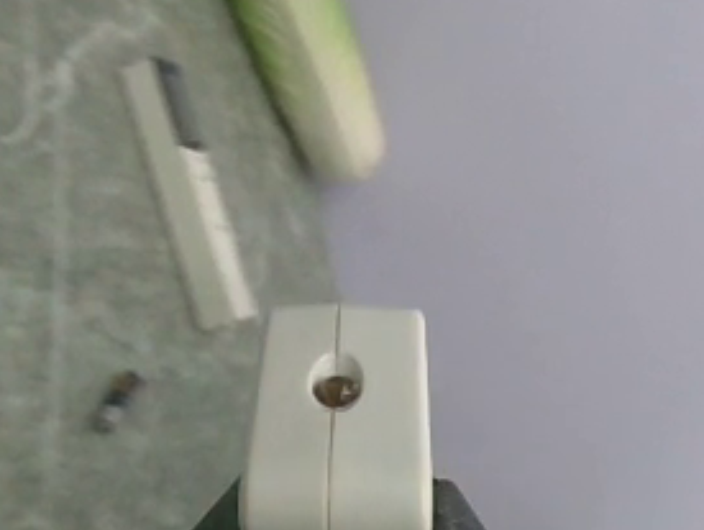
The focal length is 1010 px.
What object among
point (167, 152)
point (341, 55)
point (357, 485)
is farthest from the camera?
point (341, 55)

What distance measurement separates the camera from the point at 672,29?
834 mm

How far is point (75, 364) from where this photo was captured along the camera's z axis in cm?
44.4

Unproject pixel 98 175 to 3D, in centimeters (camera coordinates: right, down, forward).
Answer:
(-12.6, -4.4, 51.5)

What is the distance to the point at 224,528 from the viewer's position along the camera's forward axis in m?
0.117

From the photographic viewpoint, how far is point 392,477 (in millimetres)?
103

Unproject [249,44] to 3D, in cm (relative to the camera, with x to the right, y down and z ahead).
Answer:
(-7.8, -16.7, 79.8)

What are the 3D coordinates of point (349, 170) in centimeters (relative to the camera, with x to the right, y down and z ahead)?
(-0.1, -7.5, 83.1)

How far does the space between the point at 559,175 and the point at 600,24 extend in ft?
0.426

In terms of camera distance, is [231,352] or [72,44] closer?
[72,44]

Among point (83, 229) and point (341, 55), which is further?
point (341, 55)

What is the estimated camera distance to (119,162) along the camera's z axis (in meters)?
0.540

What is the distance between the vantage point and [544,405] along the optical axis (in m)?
0.823

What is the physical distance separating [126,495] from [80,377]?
0.188 ft

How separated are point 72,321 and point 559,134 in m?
0.513

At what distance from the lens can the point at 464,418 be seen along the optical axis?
0.840 metres

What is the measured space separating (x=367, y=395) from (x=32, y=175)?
37.8cm

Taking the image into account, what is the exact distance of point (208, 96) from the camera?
2.267 feet

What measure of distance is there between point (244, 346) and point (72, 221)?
177 millimetres

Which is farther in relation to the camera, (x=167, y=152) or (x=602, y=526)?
(x=602, y=526)

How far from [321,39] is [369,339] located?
2.252 ft

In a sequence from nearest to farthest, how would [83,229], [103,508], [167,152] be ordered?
1. [103,508]
2. [83,229]
3. [167,152]

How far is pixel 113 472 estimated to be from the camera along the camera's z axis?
0.446 meters
